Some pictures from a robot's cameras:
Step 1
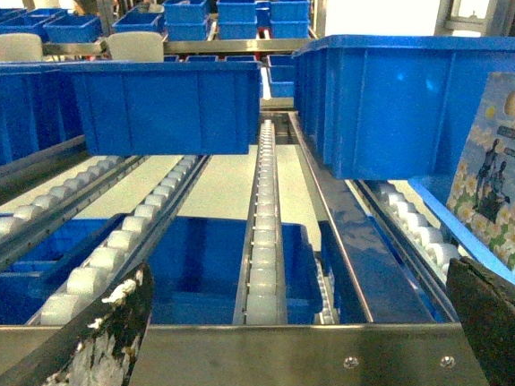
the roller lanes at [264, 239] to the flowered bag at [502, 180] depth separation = 8.3 cm
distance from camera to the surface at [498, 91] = 30.6 cm
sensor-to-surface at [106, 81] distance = 64.6 cm
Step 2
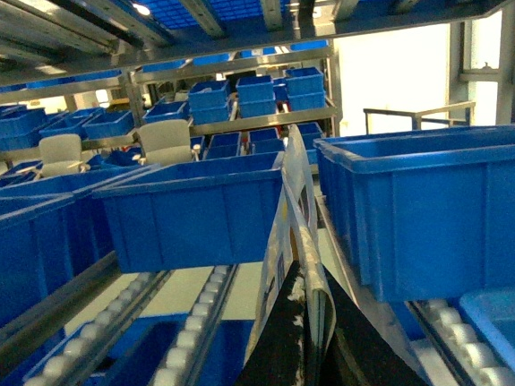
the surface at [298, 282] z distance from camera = 8.2 cm
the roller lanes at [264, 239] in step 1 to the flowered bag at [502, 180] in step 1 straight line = 21.7 cm
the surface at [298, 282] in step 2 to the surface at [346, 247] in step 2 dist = 48.0 cm
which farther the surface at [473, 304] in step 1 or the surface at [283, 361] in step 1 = the surface at [283, 361] in step 1
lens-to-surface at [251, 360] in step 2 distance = 6.5 cm
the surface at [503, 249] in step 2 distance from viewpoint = 39.1 cm
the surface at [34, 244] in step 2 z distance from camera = 58.2 cm
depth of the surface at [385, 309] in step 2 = 40.3 cm
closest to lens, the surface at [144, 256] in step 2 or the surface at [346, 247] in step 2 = the surface at [346, 247] in step 2
